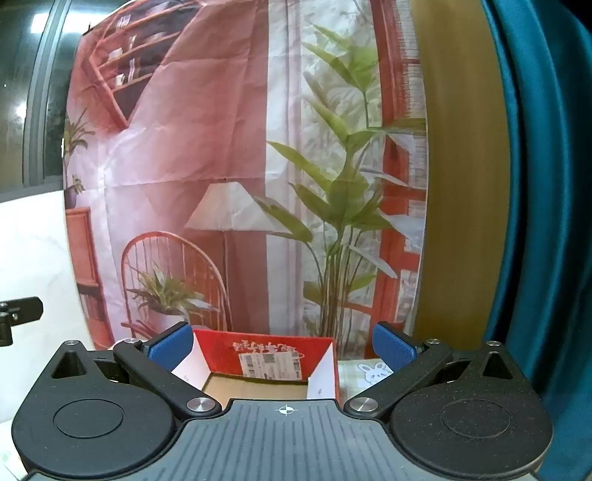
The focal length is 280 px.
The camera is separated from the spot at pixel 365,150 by 22.8in.
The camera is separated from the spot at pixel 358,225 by 25.0in.
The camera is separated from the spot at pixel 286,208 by 25.5in.
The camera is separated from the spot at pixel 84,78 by 26.3in.
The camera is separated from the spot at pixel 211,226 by 27.0in.
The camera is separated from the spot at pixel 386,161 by 22.6in.
